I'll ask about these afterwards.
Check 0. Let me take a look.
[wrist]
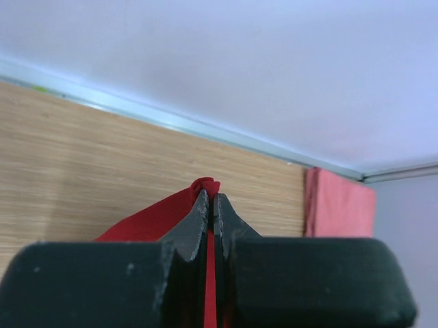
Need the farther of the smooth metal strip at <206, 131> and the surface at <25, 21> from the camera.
smooth metal strip at <206, 131>
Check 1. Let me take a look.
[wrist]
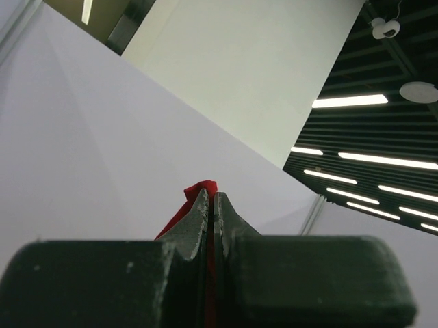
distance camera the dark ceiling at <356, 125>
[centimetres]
264.1
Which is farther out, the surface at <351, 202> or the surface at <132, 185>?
surface at <351, 202>
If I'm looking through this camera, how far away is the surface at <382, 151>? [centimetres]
279.4
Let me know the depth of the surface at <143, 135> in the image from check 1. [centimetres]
82.2
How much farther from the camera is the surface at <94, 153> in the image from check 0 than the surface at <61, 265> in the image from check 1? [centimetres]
36.5
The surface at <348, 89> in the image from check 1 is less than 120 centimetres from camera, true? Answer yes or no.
No
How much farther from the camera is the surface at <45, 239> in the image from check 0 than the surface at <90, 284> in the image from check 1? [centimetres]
31.2
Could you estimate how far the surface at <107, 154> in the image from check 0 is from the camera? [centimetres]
40.8
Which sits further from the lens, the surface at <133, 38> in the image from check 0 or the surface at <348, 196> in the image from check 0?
surface at <348, 196> in the image from check 0
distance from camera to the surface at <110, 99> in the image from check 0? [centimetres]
42.8
